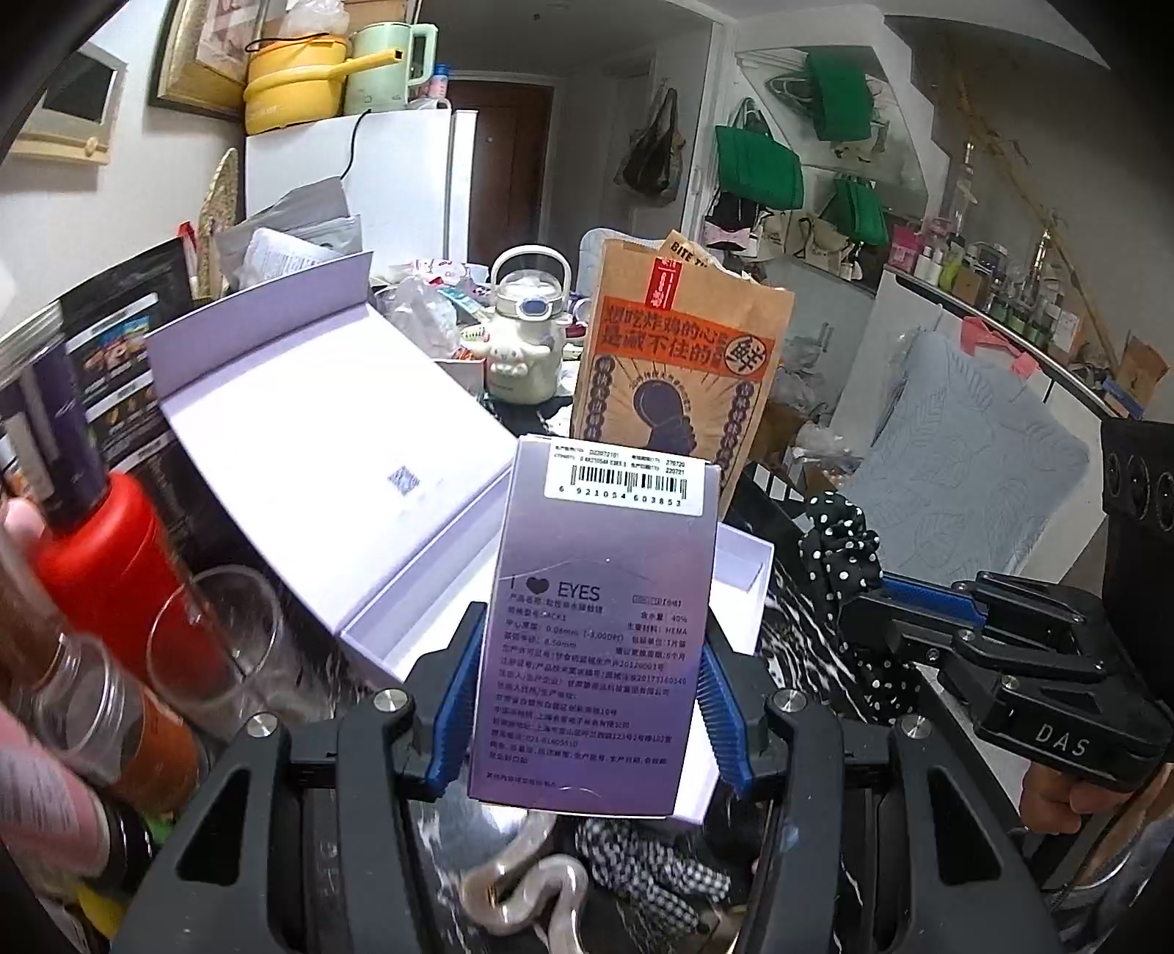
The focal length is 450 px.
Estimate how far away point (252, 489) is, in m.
0.232
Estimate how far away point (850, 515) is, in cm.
15.4
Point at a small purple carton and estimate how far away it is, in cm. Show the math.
Location: (605, 561)
Edges: (489, 614), (702, 645)
Size in the image = sqrt((702 - 489)^2 + (645 - 614)^2) = 215 px
Physical size ≈ 4.9 cm
Depth = focal length * physical size / size in the image = 450 * 4.9 / 215 = 10.3 cm
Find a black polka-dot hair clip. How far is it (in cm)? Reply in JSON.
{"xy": [837, 551], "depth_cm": 15.1}
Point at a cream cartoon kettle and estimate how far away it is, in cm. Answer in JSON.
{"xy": [523, 343], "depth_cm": 49.1}
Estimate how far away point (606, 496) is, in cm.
10.2
